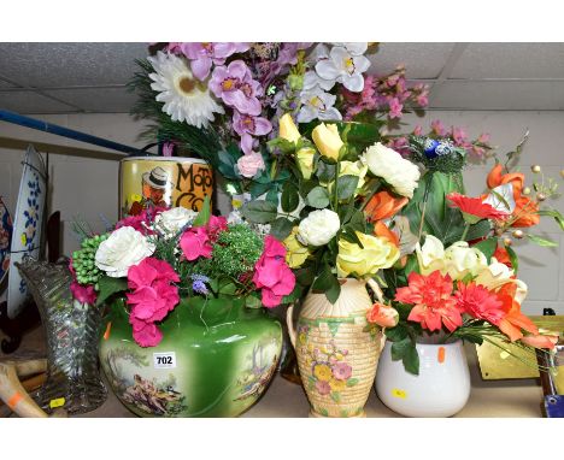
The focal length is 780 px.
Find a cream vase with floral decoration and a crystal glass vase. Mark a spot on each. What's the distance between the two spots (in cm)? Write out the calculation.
Cream vase with floral decoration: pixel (338, 349), depth ~ 111.0 cm
Crystal glass vase: pixel (65, 340), depth ~ 120.2 cm
Gap across the image ~ 41.4 cm
Depth gap = 120.2 - 111.0 = 9.2 cm
Distance = sqrt(gap across the image**2 + depth gap**2) = sqrt(41.4**2 + 9.2**2) = 42.4 cm
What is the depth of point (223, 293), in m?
1.09
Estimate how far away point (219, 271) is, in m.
1.08
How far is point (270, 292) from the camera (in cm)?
107.9
